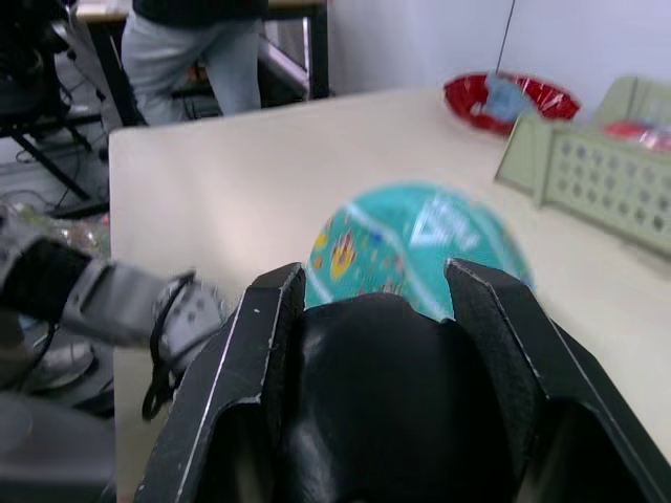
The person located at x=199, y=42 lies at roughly 118 cm from the camera.
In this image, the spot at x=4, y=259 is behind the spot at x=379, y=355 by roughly 21 cm.
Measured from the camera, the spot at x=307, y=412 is 6 cm away.
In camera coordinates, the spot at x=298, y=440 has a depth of 6 cm.
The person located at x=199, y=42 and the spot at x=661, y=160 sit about 118 cm from each other.
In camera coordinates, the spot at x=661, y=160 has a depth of 41 cm.
